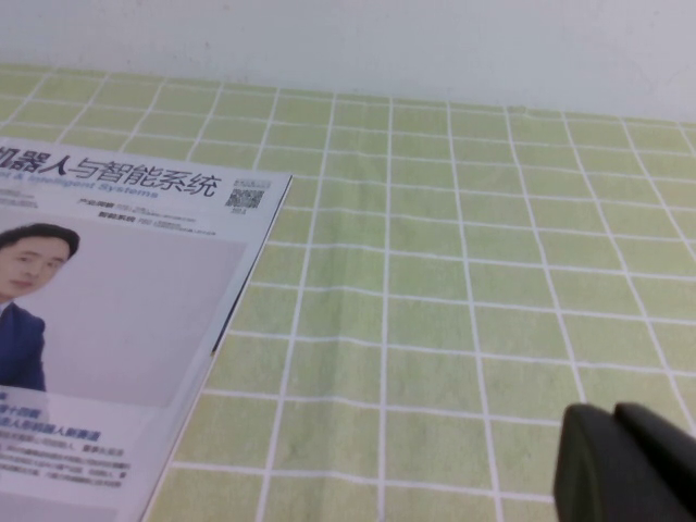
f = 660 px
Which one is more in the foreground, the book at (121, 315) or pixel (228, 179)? The book at (121, 315).
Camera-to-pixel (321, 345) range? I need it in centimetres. About 34.0 cm.
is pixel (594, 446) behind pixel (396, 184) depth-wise No.
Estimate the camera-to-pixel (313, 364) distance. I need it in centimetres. About 33.0 cm.
